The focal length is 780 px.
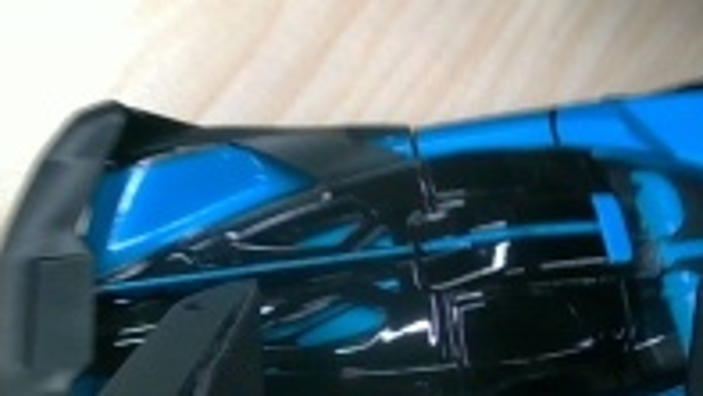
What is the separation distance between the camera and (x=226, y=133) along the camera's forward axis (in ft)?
0.377

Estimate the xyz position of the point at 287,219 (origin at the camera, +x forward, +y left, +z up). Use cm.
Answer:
(10.3, 0.8, -0.3)

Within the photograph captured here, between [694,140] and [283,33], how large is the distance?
0.098 m

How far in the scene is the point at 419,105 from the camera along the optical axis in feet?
0.557

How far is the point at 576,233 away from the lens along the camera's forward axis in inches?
3.86

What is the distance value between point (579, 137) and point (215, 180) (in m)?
0.060

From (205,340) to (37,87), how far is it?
0.387 feet

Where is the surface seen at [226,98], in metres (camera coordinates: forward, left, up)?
(0.173, 0.027, 0.021)

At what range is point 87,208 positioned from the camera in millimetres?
105

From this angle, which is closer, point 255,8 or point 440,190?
point 440,190

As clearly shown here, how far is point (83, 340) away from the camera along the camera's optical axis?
9.4 centimetres

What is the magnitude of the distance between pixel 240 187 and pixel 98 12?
10.2cm

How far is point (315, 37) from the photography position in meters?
0.182

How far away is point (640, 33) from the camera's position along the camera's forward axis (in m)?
0.178

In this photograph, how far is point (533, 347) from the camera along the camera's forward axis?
9.4 centimetres

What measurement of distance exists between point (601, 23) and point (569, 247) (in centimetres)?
10.0

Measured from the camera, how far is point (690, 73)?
172mm

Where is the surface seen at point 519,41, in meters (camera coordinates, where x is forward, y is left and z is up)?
(0.179, -0.038, 0.035)

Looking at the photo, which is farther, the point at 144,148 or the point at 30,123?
the point at 30,123
